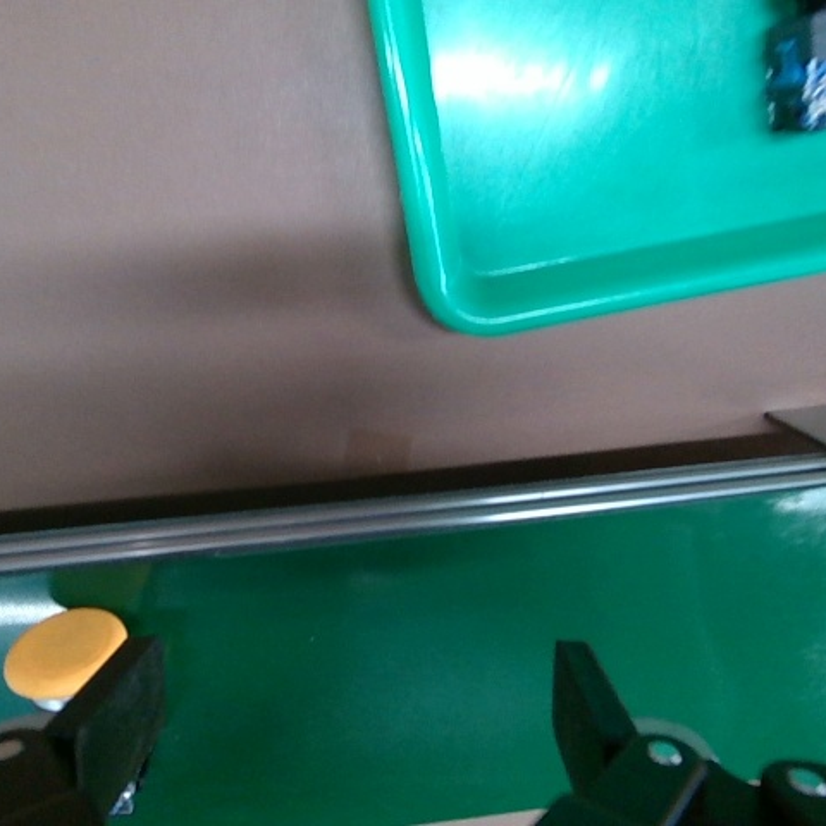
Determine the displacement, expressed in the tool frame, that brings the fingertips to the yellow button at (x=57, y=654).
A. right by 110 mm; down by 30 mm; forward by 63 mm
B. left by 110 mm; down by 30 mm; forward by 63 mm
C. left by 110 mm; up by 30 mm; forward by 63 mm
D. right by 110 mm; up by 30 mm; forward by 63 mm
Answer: B
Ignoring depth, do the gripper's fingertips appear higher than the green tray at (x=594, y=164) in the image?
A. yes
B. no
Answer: B
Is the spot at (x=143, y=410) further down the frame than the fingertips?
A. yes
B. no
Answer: B
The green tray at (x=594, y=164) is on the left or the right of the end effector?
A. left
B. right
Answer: B
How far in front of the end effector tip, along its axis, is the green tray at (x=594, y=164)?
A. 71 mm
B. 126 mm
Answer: B
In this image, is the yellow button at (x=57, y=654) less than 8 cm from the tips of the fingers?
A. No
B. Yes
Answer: A
